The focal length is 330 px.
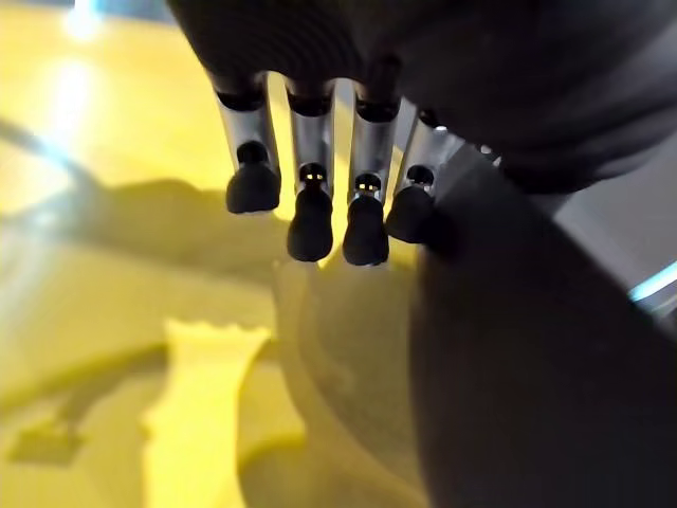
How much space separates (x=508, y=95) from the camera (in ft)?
0.183

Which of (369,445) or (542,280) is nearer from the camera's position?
(542,280)

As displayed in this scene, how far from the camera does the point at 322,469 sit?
0.139m

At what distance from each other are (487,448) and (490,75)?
3.32 inches

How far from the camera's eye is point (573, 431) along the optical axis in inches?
2.68

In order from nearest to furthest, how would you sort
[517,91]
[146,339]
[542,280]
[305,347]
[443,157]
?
[517,91] < [542,280] < [443,157] < [146,339] < [305,347]

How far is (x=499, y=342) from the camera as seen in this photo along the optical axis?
81mm

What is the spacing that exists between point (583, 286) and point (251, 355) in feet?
0.431

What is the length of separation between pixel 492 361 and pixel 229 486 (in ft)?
0.341

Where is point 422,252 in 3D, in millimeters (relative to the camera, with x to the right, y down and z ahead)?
(25, -7, 106)

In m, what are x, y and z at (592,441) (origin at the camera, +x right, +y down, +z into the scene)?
(0.048, 0.033, 0.064)

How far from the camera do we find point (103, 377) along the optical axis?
4.80 inches

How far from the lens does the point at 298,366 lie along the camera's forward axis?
6.41 inches

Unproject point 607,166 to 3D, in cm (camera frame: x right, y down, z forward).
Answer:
(5.3, -2.1, 6.6)

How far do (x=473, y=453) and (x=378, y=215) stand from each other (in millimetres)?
77

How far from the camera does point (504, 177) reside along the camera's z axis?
81 mm

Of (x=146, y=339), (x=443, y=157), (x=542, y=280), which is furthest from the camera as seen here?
(x=146, y=339)

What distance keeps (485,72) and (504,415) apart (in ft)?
0.248

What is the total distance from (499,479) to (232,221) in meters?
0.181

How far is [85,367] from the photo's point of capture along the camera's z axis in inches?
4.75

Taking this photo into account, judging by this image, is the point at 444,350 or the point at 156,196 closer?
the point at 444,350

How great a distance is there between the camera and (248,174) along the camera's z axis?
105 mm

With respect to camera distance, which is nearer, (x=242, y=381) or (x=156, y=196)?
(x=242, y=381)
